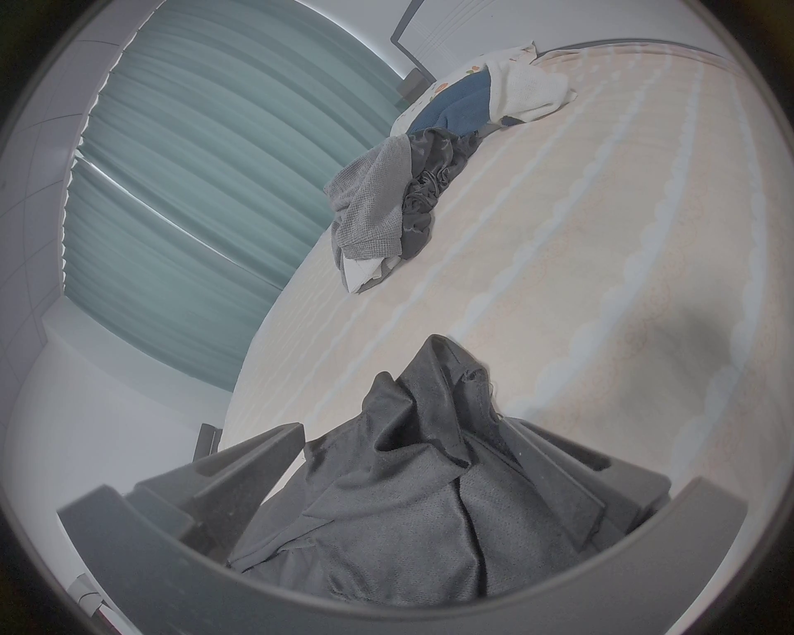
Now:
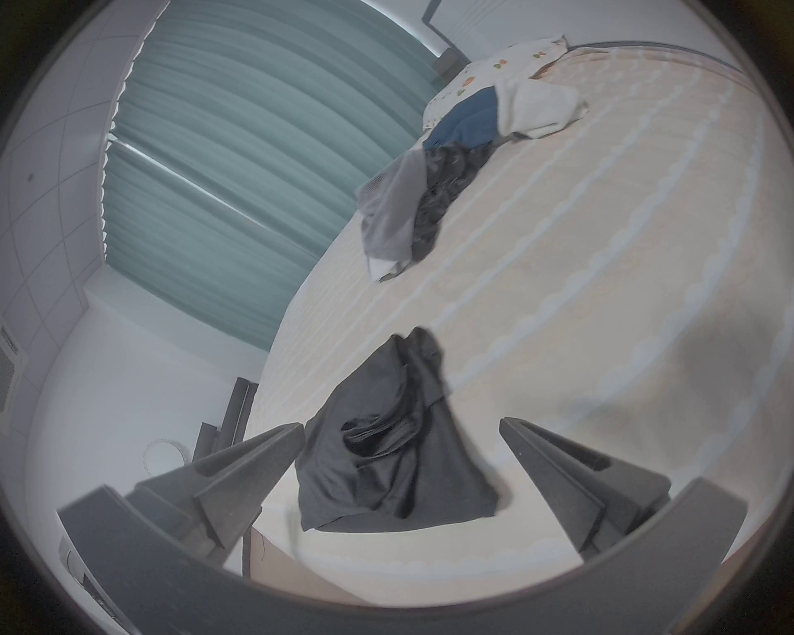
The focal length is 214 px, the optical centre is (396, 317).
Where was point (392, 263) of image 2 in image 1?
[376, 262]
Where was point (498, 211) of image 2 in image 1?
[510, 185]
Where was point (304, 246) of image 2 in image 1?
[267, 277]
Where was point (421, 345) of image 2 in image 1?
[447, 362]
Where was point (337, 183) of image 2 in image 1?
[302, 208]
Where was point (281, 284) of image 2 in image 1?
[244, 318]
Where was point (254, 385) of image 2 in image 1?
[219, 430]
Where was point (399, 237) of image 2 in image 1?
[385, 226]
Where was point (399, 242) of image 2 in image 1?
[386, 232]
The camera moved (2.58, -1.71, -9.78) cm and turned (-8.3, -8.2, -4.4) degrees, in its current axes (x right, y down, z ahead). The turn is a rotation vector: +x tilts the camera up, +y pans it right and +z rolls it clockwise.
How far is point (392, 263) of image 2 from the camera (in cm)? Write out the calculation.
Match in image 1: (376, 262)
Lens distortion: small
Corrected for the turn = (376, 262) rotated by (8.3, 8.2, 4.4) degrees = (412, 227)
Disparity in y = 227 − 263 = -36 px
Pixels from centre = 227 − 317 = -90 px
Depth = (focal length × move down − pixels from centre × move ahead) / disparity = (214 × (-1.71) − (-90) × (-9.78)) / (-36) = (-365.94 − 880.2) / (-36) = -1246.14 / (-36) = 34.6 cm
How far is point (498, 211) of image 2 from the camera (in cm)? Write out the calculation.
Match in image 1: (510, 185)
Lens distortion: too large to triangulate
Depth ≈ 24.9 cm
